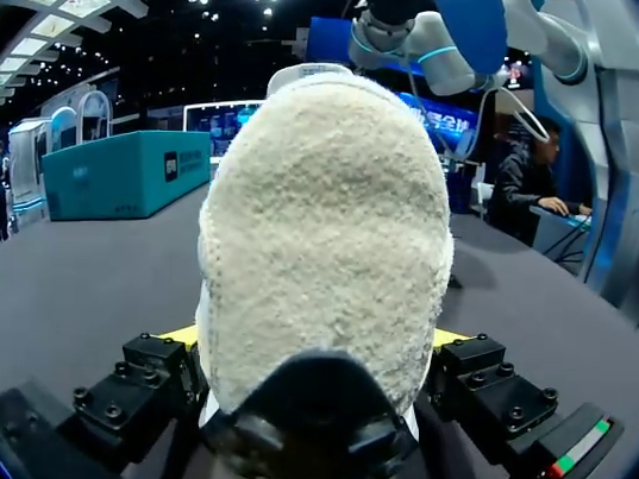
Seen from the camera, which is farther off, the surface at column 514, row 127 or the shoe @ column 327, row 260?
surface at column 514, row 127
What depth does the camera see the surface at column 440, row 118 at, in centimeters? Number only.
238.3
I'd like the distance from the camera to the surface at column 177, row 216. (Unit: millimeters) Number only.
350
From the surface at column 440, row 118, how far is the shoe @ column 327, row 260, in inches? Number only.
119.8
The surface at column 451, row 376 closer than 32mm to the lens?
No
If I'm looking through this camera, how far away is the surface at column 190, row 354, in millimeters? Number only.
73
